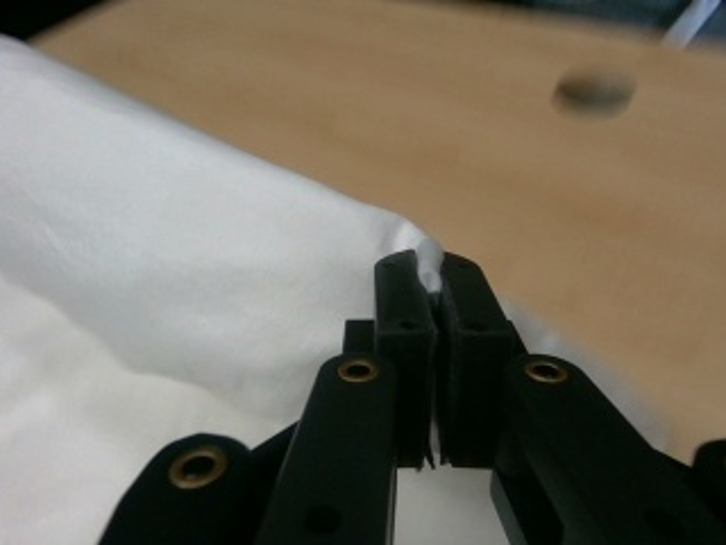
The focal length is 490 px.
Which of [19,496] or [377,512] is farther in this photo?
[19,496]

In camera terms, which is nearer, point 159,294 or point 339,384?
point 339,384

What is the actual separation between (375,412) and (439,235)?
0.680 feet

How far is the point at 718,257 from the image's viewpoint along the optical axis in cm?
22.7

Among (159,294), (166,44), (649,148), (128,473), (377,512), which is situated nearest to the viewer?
(377,512)

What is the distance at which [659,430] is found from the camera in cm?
18.2

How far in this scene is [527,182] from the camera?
27.9cm

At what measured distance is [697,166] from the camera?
0.27m

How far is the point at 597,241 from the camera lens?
24.4 cm

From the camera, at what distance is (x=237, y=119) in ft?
1.22

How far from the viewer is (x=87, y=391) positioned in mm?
230

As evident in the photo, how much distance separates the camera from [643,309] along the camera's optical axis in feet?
0.71

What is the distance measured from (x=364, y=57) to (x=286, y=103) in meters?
0.08

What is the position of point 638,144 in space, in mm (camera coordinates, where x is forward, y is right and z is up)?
(287, 163, 76)

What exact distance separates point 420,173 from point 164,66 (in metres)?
0.30

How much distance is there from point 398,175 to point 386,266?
8.15 inches

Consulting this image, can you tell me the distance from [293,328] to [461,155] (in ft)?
0.69

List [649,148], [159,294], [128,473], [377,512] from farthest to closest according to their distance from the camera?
1. [649,148]
2. [128,473]
3. [159,294]
4. [377,512]

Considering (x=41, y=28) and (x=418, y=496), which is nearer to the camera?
(x=418, y=496)

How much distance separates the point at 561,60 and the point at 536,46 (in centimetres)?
2.9

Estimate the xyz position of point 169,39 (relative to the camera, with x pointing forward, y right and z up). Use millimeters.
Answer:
(499, -196, 235)

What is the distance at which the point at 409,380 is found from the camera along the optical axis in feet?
0.26

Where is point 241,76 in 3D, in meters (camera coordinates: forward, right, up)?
(0.417, -0.102, 0.166)
